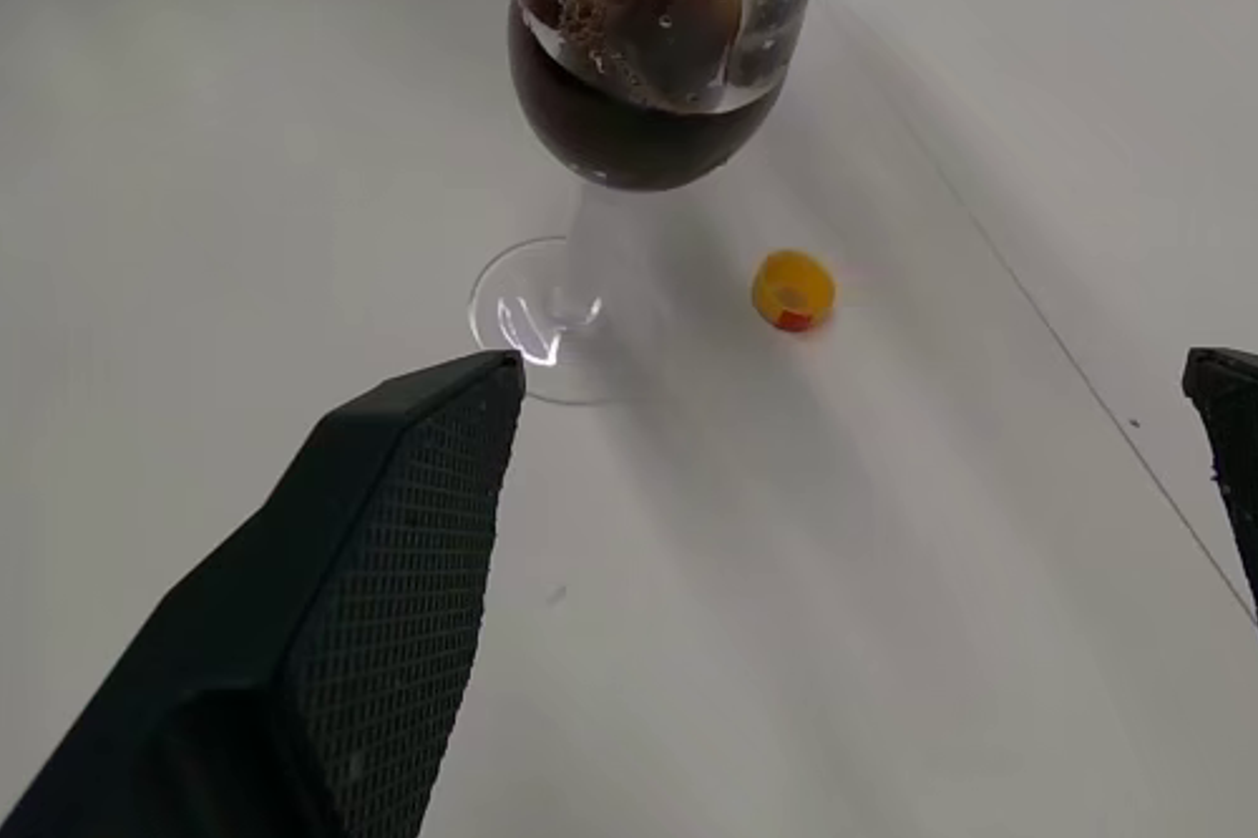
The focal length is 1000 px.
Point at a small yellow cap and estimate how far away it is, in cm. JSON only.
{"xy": [793, 290], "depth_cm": 36.5}
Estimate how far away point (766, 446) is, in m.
0.337
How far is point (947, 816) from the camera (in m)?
0.280
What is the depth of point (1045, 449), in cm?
37.5
